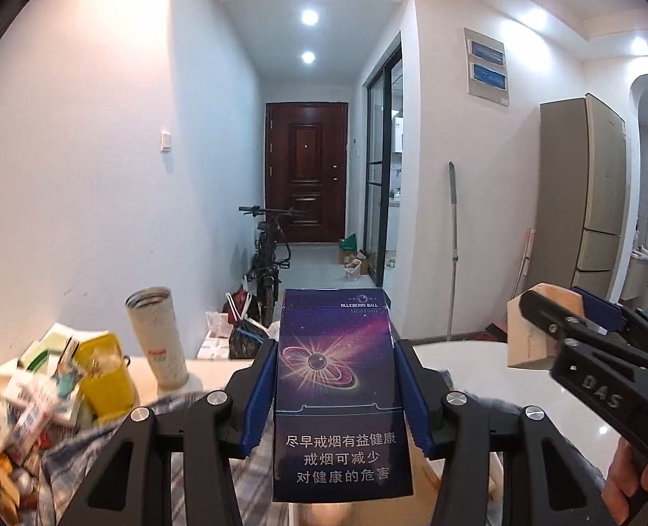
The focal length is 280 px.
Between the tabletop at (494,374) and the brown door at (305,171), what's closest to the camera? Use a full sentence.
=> In the depth comparison of the tabletop at (494,374) and the brown door at (305,171), the closer one is the tabletop.
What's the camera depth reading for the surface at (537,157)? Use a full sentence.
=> From where the picture was taken, the surface at (537,157) is about 1.32 meters away.
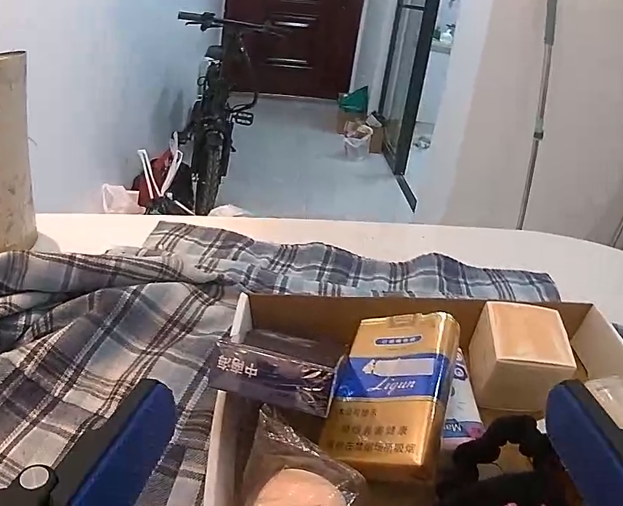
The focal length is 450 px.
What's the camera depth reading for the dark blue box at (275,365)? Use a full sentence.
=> From where the picture was taken, the dark blue box at (275,365) is about 0.17 meters away.
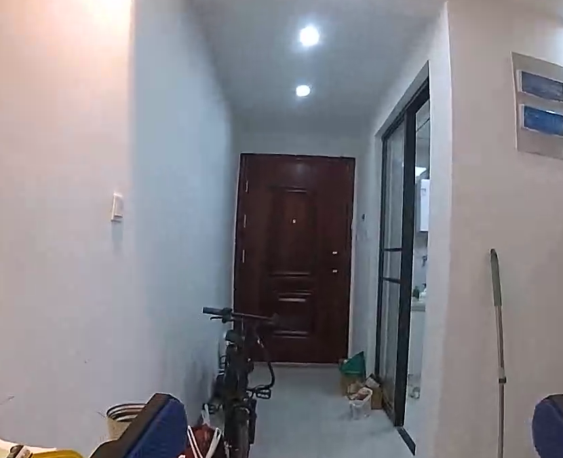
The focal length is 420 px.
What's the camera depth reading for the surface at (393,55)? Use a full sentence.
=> From where the picture was taken, the surface at (393,55) is about 2.42 meters away.
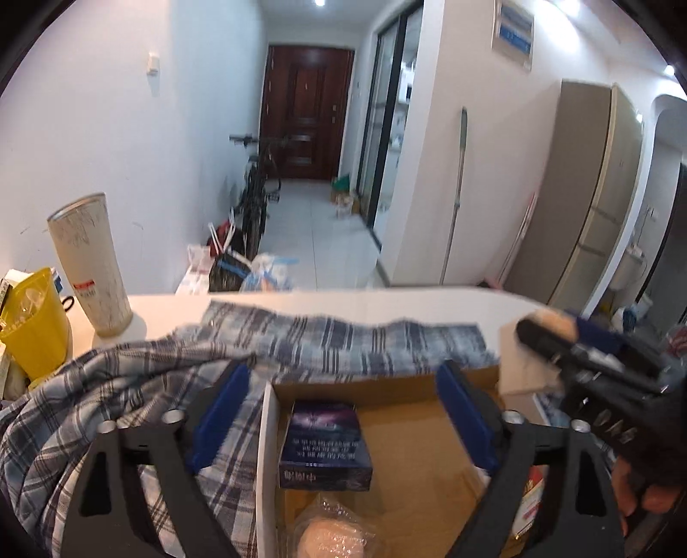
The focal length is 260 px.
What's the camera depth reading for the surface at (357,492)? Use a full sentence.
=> From where the picture was taken, the surface at (357,492) is about 0.16 meters away.
